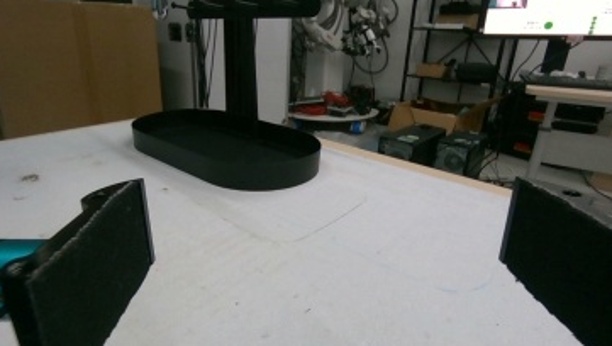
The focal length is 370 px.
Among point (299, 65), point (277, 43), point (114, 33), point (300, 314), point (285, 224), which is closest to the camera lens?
point (300, 314)

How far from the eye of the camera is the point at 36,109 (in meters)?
1.636

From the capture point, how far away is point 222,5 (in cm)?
47.9

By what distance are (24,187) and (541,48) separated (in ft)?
10.490

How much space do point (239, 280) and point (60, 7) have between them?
186.9 cm

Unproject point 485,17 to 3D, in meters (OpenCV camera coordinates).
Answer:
(0.728, -0.631, 1.539)

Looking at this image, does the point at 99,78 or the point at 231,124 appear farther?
the point at 99,78

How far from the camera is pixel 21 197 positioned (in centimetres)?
34.6

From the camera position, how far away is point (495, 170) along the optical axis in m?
2.260

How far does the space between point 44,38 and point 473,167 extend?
2.037 metres

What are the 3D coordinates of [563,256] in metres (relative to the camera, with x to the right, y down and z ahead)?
(0.052, 0.017, 0.076)

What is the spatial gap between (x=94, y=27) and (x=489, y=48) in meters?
2.755

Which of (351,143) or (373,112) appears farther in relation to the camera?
(373,112)

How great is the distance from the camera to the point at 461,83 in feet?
10.332

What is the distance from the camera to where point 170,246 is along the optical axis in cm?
28.2

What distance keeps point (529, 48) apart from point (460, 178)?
2.826 metres

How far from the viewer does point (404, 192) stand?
40.3 centimetres

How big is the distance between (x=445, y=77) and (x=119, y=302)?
10.518ft

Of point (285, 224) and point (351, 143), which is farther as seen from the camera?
point (351, 143)

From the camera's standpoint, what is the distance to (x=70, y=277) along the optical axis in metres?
0.056

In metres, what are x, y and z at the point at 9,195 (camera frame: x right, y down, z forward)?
(-0.295, 0.023, 0.347)

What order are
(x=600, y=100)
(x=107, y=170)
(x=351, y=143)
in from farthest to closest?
(x=351, y=143) → (x=600, y=100) → (x=107, y=170)

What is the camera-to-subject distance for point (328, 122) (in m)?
3.074
